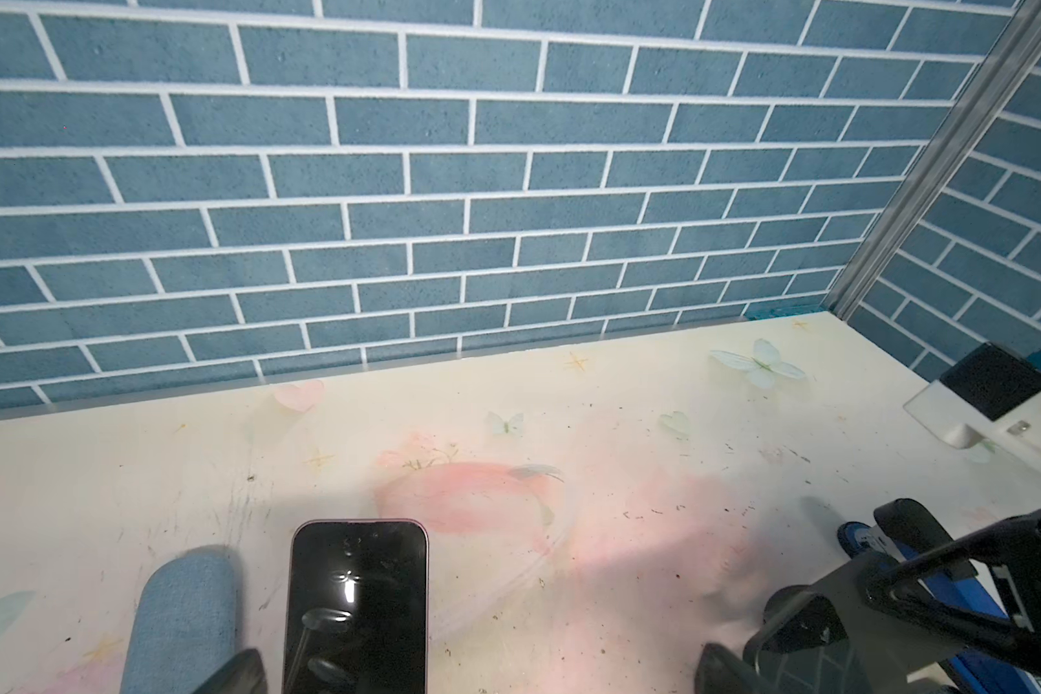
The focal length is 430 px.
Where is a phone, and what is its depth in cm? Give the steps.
Location: (357, 599)
Edges: (286, 642), (426, 643)
Size in pixels = sqrt((426 - 286)^2 + (643 - 642)^2) = 140 px
True size ≈ 7.0 cm
Distance = focal length * true size / size in pixels = 430 * 7.0 / 140 = 21.5 cm
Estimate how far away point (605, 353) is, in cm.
56.9
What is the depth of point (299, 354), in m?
0.521
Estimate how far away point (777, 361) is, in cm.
58.7
